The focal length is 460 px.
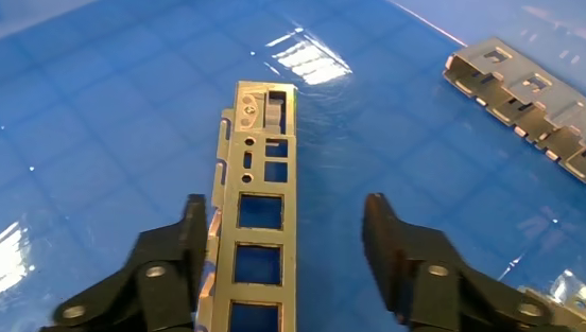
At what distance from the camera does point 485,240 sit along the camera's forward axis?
0.814ft

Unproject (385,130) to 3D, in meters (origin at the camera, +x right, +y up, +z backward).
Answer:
(0.056, 0.021, -0.291)

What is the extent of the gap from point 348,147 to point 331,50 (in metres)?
0.089

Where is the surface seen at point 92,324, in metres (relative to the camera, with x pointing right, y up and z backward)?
(-0.045, -0.036, -0.099)

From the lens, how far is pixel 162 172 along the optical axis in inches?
10.02

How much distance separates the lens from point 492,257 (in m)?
0.242

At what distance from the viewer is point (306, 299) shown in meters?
0.218

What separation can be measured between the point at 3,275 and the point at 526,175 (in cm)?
28.7

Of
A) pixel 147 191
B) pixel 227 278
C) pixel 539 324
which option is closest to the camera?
pixel 539 324

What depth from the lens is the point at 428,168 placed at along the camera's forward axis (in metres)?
0.275

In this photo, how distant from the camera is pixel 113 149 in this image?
26.3 cm

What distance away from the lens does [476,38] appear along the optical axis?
346 mm

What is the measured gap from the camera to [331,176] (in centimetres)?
26.6

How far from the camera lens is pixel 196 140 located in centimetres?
27.1

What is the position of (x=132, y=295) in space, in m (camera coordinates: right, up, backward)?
(-0.041, -0.033, -0.114)

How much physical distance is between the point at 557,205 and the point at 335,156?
126mm

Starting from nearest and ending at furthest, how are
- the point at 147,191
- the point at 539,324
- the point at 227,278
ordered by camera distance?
1. the point at 539,324
2. the point at 227,278
3. the point at 147,191

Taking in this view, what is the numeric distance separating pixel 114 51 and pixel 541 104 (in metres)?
0.275

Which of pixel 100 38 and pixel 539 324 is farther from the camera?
pixel 100 38

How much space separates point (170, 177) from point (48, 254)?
7.4cm

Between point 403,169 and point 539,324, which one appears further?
point 403,169

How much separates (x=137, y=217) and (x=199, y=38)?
5.92 inches
